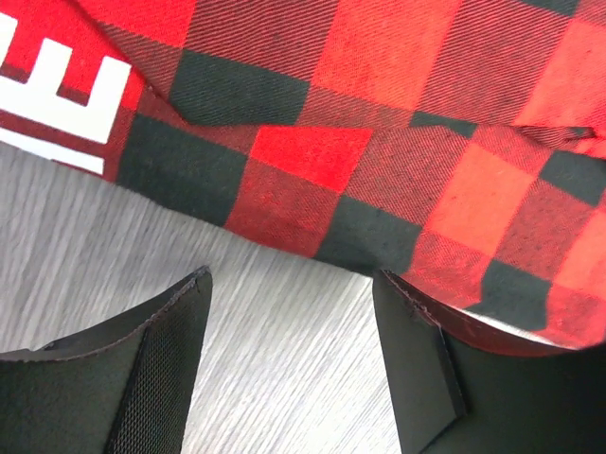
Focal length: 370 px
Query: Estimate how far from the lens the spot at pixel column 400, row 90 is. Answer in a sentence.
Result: The distance from the camera to the spot at pixel column 400, row 90 is 4.6 in.
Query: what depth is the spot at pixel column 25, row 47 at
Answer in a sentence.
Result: From the viewpoint of this photo, the spot at pixel column 25, row 47 is 3.9 in away.
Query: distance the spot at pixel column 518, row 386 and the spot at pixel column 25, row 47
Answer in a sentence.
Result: Taking depth into account, the spot at pixel column 518, row 386 and the spot at pixel column 25, row 47 are 5.4 in apart.
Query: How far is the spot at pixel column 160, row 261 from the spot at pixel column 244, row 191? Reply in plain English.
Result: Straight-line distance, the spot at pixel column 160, row 261 to the spot at pixel column 244, row 191: 1.9 in.
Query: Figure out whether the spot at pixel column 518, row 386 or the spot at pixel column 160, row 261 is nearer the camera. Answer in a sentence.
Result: Looking at the spot at pixel column 160, row 261 and the spot at pixel column 518, row 386, what sits nearer the lens is the spot at pixel column 518, row 386.
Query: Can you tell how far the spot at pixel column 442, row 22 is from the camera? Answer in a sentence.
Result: The distance between the lens and the spot at pixel column 442, row 22 is 4.3 in.
